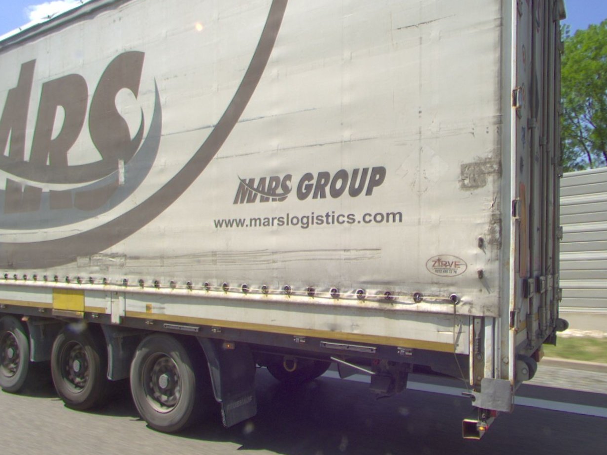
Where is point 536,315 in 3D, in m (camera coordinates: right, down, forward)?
(1.26, 0.46, 2.56)

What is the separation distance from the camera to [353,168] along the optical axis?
10.6 ft

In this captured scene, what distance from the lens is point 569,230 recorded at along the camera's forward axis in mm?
2536

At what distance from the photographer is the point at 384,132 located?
3111mm

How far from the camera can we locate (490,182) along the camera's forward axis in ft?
9.09

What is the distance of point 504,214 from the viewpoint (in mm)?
2713

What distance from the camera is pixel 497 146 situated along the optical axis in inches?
109

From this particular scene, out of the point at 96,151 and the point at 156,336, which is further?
the point at 96,151

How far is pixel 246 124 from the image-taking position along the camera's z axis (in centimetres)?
377

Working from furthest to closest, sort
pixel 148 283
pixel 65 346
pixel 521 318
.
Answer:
pixel 65 346 → pixel 148 283 → pixel 521 318

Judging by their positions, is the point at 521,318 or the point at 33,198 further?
the point at 33,198

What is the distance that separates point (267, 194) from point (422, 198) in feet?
3.93

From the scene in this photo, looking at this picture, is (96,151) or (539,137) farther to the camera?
(96,151)

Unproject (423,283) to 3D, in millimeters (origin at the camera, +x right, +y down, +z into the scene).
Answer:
(734, 332, 2920)

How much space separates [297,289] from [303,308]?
0.14 meters

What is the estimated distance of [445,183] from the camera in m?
2.90

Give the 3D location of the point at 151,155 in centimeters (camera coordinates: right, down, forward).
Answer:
(-133, -60, 433)

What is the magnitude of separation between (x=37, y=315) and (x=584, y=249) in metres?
5.32

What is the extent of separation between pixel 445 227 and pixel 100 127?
3521 mm

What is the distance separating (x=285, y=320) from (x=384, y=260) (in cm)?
87

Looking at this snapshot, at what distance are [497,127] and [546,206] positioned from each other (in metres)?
0.51

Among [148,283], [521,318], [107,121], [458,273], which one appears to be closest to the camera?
[521,318]

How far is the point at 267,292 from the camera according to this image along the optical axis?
356 centimetres
